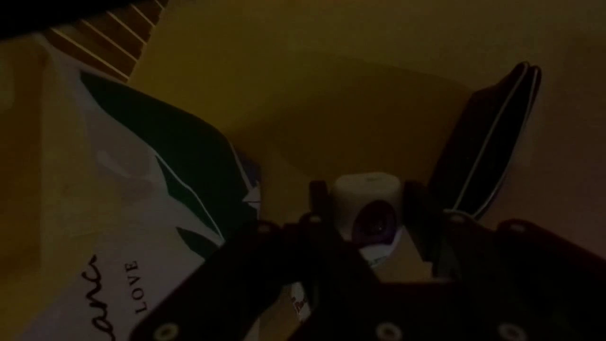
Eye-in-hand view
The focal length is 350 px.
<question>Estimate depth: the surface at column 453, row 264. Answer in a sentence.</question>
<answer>The surface at column 453, row 264 sits about 103 millimeters away.</answer>
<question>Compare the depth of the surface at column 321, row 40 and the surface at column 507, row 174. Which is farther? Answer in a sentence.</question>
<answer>The farther one is the surface at column 321, row 40.</answer>
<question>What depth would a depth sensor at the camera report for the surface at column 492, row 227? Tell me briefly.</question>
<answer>Maybe 445 millimeters.</answer>
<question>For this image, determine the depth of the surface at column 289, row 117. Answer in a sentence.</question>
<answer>I'd estimate 508 millimeters.</answer>
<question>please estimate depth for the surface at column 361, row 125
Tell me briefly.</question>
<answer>About 491 millimeters.</answer>
